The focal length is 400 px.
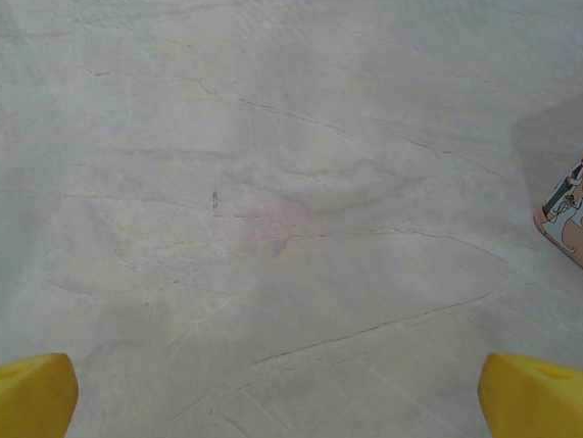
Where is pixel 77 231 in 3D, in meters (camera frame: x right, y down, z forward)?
(-0.098, 0.006, 0.178)

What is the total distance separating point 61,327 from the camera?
0.15 m

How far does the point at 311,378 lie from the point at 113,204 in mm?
122

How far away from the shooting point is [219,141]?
0.22 metres

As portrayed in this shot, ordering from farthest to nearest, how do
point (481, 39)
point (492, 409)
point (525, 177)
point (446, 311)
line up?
point (481, 39)
point (525, 177)
point (446, 311)
point (492, 409)

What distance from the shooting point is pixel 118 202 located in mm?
190

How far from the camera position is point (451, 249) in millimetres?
182

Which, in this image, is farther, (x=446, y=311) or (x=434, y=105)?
(x=434, y=105)

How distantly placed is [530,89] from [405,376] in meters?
0.22

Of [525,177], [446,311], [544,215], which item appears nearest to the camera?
[446,311]

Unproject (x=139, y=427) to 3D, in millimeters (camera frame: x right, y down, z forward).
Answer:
(-51, 70, 130)

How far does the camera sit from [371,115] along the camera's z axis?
0.790ft

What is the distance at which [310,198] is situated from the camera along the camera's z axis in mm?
197

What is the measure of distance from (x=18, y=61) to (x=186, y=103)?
0.13 m

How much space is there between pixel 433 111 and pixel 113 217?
0.19 m

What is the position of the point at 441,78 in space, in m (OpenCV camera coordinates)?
(0.099, -0.093, 0.269)

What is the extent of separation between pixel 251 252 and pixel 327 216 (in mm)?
41

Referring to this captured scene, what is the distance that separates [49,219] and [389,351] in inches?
6.34

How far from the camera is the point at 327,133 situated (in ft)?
0.75

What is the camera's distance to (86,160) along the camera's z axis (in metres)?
0.21

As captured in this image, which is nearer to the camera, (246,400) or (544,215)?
(246,400)

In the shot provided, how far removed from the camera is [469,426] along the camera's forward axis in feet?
0.45
